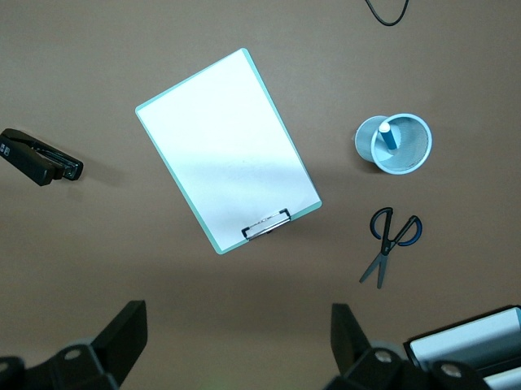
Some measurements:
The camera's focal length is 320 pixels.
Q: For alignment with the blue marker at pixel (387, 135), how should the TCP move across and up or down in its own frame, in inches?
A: 7.9 in right; 4.5 in up.
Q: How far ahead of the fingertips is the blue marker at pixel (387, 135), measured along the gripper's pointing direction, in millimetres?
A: 315 mm.
